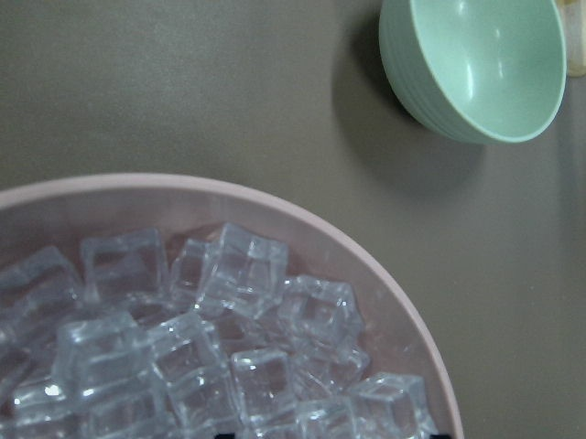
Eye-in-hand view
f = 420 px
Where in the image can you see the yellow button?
Not found.

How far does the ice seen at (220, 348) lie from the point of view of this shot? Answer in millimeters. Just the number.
166

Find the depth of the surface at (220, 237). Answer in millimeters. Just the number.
179

